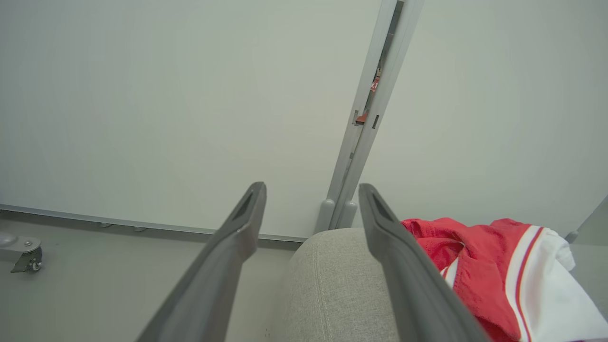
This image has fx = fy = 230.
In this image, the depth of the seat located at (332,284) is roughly 31 centimeters.
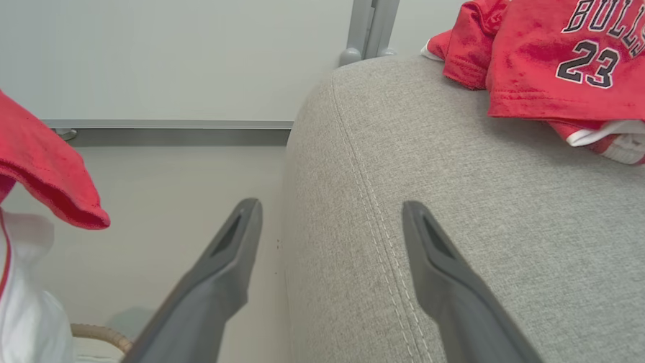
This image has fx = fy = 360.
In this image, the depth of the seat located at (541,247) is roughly 19 centimeters.
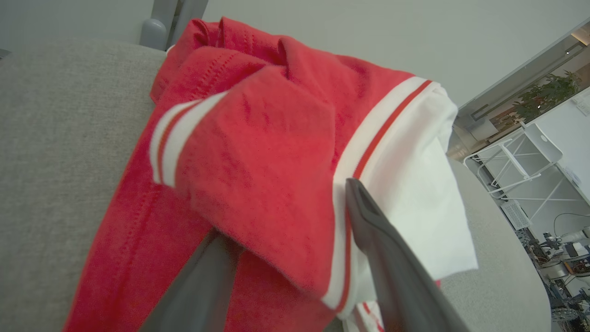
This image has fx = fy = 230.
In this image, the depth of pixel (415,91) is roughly 14 centimeters.
